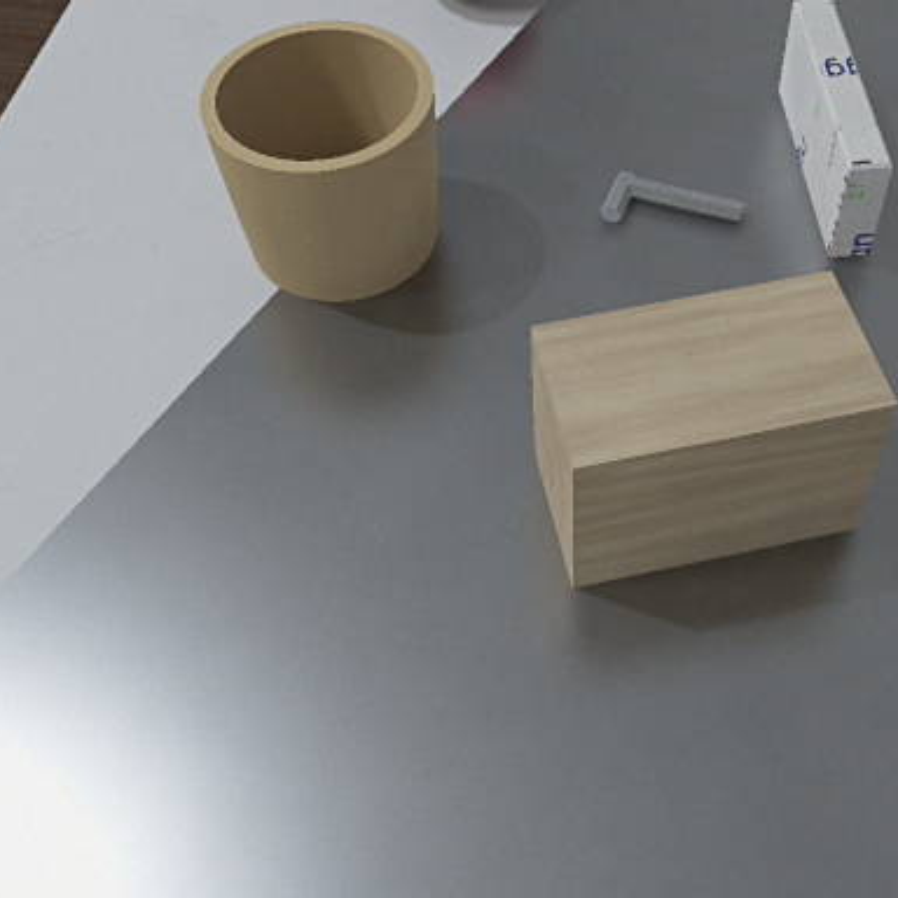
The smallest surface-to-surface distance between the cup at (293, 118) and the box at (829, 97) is 9.0 cm.
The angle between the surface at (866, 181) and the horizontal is 89 degrees.
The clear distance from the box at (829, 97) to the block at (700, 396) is 4.5 cm.
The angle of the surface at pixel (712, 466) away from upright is 0 degrees.
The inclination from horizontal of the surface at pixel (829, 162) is 90 degrees.
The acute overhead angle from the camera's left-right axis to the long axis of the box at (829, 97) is 88 degrees.
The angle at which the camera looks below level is 54 degrees.
